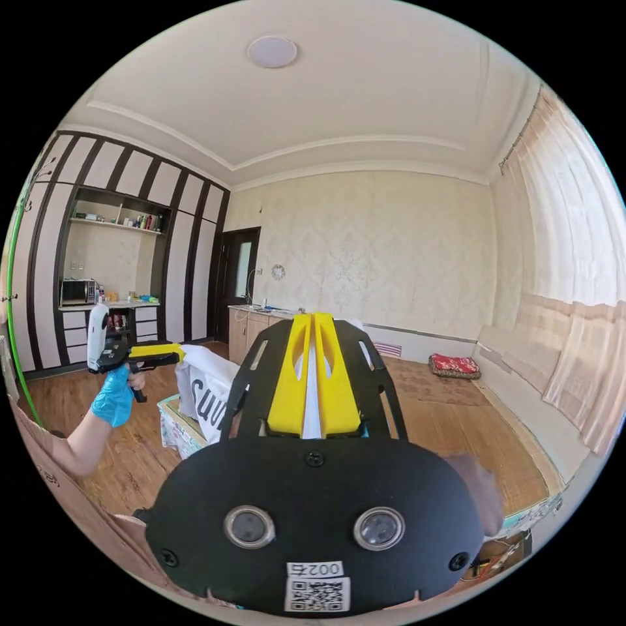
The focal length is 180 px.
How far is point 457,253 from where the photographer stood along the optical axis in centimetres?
207.4

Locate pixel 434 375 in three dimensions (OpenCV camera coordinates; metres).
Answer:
(1.404, 0.696, 1.834)

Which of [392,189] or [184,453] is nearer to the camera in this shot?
[184,453]

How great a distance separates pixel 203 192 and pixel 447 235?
182.02 inches

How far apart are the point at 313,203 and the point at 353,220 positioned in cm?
80.2

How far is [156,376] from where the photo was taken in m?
1.999

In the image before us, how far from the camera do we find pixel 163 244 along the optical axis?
2568 millimetres

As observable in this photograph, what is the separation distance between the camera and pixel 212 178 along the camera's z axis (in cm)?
300.1

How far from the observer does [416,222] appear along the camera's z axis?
226.6 centimetres

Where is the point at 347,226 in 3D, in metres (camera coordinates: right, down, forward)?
(0.505, -1.407, 2.657)

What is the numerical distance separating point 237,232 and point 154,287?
208.9 cm

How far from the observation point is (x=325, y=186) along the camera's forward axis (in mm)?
2754

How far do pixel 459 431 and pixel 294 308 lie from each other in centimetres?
273.0

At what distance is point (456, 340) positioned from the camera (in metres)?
2.137

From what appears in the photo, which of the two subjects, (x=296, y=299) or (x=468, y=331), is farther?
(x=296, y=299)

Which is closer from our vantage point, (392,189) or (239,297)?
(392,189)

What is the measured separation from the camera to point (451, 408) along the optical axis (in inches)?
44.87

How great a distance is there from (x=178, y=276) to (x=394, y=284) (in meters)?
3.838

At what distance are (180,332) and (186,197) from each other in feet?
8.939

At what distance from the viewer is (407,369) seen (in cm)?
203.1

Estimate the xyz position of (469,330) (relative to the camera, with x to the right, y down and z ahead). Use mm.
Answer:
(2192, 193, 2060)

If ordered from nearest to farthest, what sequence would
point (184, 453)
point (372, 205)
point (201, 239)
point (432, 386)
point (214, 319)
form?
point (184, 453) < point (432, 386) < point (372, 205) < point (201, 239) < point (214, 319)

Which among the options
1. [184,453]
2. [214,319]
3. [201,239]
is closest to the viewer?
[184,453]
